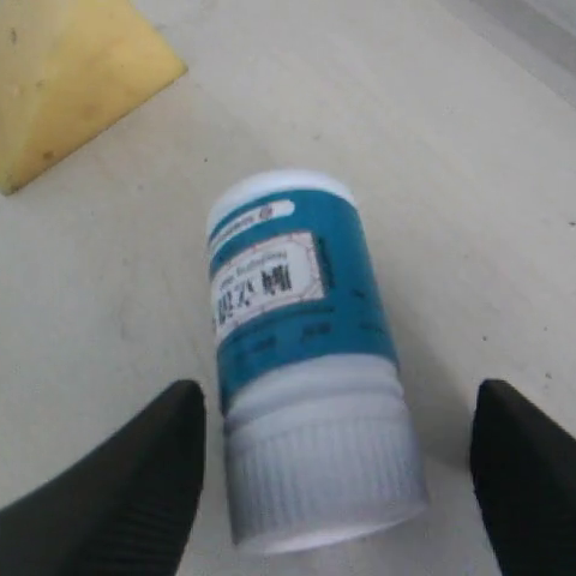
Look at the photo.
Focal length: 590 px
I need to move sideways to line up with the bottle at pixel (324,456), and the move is 0.003 metres to the left.
